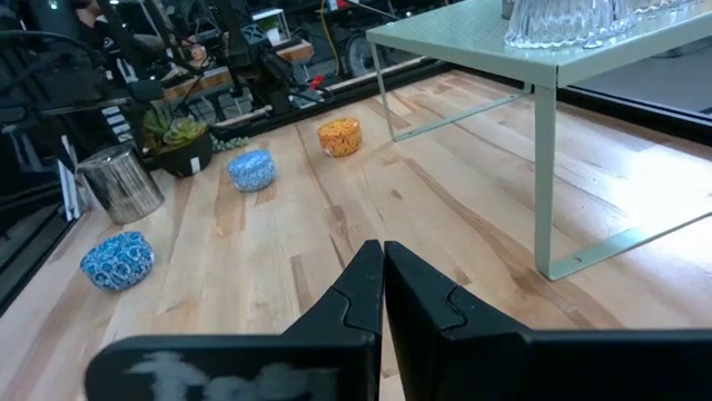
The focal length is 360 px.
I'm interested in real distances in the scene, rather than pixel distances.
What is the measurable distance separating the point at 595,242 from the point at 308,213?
0.275 metres

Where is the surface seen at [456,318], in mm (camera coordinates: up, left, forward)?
(-21, -18, 63)

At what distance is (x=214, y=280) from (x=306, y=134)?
0.352 metres

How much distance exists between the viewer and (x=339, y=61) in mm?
3522

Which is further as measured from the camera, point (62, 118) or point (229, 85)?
point (229, 85)

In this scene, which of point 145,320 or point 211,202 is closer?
point 145,320

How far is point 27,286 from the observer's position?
42.8 cm

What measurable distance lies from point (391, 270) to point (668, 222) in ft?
0.963

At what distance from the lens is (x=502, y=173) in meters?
0.384

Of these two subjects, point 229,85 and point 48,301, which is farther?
point 229,85

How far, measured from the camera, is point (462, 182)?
0.389 metres

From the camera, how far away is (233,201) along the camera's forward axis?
48.7cm

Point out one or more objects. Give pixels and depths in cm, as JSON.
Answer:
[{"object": "small green plant", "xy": [179, 133], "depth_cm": 58.9}]

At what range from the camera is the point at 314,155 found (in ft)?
1.799

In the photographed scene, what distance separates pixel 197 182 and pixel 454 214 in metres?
0.420

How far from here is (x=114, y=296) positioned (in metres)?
0.366

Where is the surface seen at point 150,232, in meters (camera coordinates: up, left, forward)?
(-0.043, 0.267, 0.470)

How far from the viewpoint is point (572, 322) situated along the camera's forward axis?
8.83 inches
